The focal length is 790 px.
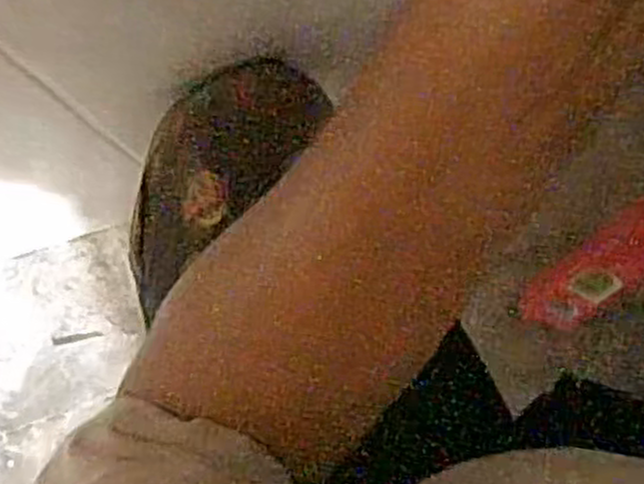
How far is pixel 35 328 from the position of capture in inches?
31.59

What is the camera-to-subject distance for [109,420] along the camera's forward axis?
293 mm

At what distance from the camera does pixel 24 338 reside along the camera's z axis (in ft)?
2.624

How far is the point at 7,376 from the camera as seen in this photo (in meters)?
0.793
